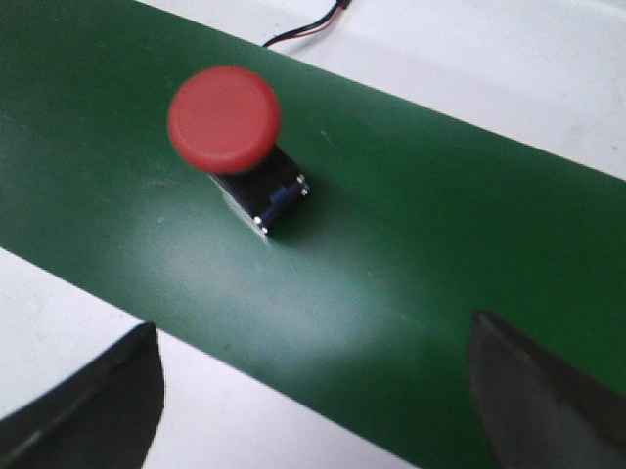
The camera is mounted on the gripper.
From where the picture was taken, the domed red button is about 149mm away.
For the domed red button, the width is 34mm.
